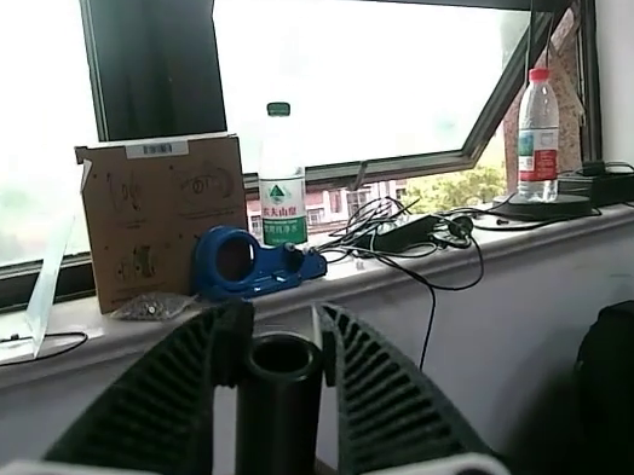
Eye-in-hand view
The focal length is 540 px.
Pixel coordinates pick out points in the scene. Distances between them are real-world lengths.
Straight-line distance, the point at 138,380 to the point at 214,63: 71.7 centimeters.
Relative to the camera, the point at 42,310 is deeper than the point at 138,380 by 44.8 centimeters.
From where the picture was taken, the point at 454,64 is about 115.2 centimeters away.
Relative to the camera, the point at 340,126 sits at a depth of 103.8 centimeters.
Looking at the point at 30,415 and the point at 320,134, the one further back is the point at 320,134.
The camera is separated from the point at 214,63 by 75.6 centimeters.
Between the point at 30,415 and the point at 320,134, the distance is 66.1 centimeters.
